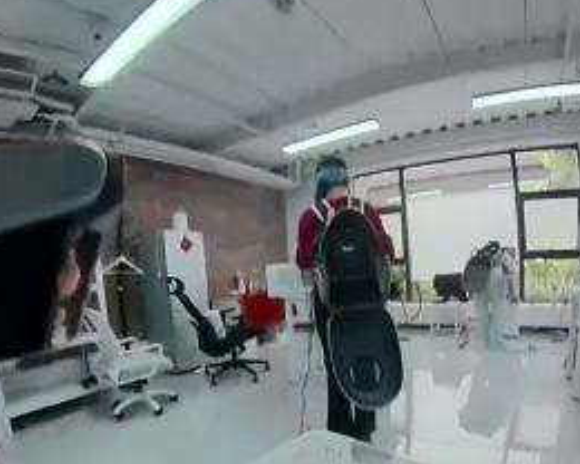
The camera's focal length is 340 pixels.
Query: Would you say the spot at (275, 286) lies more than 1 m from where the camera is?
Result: Yes
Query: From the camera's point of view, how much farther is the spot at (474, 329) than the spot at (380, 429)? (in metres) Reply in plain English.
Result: From the viewpoint, the spot at (474, 329) is farther than the spot at (380, 429) by approximately 2.35 m.
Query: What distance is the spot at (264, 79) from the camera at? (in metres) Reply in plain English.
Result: The depth at the spot at (264, 79) is 3.44 m.
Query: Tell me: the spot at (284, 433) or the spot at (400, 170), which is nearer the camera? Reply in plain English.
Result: Of the spot at (284, 433) and the spot at (400, 170), nearest the camera position is the spot at (284, 433).
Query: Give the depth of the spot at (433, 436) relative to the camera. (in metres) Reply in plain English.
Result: From where the picture was taken, the spot at (433, 436) is about 1.65 m away.
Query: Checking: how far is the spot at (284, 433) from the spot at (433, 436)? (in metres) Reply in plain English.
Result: Between the spot at (284, 433) and the spot at (433, 436), the distance is 0.93 m.
